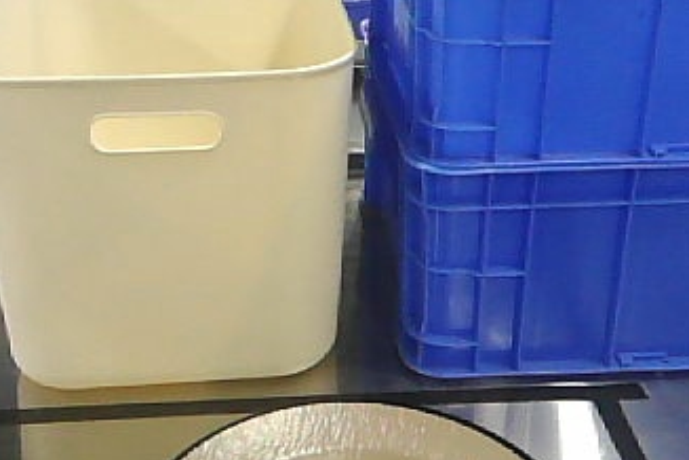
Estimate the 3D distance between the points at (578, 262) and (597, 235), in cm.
2.3
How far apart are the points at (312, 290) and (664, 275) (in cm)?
23.8
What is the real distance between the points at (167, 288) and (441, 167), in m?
0.192
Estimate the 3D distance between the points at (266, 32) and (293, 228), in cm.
35.0
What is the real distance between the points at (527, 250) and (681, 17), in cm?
17.3
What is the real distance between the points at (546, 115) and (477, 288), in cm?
12.7
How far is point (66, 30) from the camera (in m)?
0.928
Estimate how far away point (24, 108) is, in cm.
60.3
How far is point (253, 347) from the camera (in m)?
0.699
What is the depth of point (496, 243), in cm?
67.6
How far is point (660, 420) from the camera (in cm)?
68.9
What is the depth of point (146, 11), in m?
0.944
